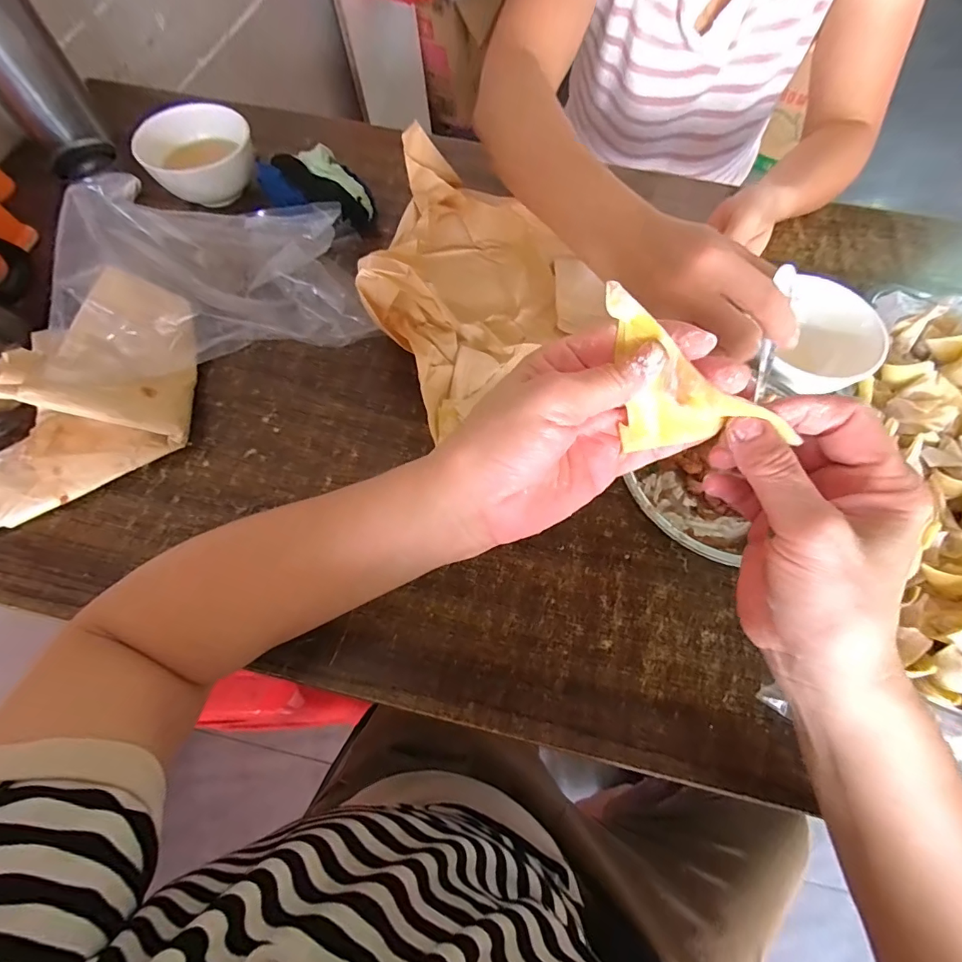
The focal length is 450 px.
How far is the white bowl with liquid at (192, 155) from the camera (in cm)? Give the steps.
Opposite edges: (132, 155), (254, 155)
True span ≈ 12.7 cm
Span in the image = 254 - 132 = 122 px
Depth = focal length * true span / span in the image = 450 * 12.7 / 122 = 46.8 cm
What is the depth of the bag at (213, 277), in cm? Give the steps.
Opposite edges: (53, 274), (375, 325)
True span ≈ 27.2 cm
Span in the image = sqrt((375 - 53)^2 + (325 - 274)^2) = 326 px
Depth = focal length * true span / span in the image = 450 * 27.2 / 326 = 37.5 cm
